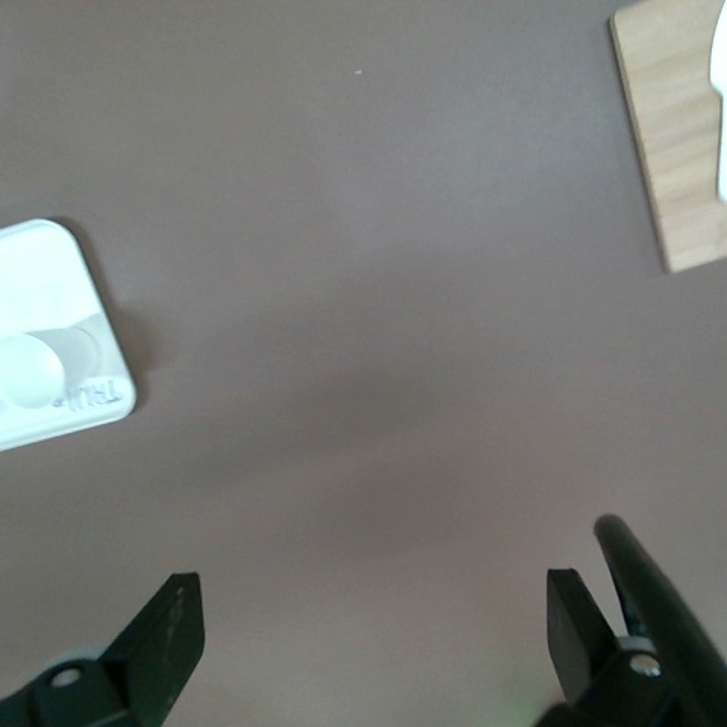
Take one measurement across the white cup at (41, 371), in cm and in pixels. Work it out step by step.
Physical size ≈ 7.0 cm
Endpoints: (36, 331), (46, 405)
Size in the image = √((46 − 36)² + (405 − 331)²) = 75 px
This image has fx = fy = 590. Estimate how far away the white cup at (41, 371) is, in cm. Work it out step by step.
Distance = focal length × physical size / size in the image = 590 × 7.0 / 75 = 55.1 cm
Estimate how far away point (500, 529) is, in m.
0.66
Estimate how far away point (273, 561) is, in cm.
68.1
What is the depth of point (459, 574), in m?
0.67
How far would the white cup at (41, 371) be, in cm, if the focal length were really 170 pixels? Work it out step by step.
Distance = focal length × physical size / size in the image = 170 × 7.0 / 75 = 15.9 cm
